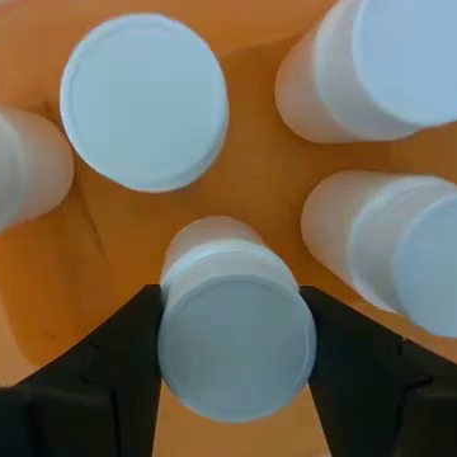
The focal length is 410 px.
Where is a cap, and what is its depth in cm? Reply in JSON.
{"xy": [144, 89], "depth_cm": 8.6}
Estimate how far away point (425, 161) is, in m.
0.162
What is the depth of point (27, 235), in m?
0.165
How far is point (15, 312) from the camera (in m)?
0.171
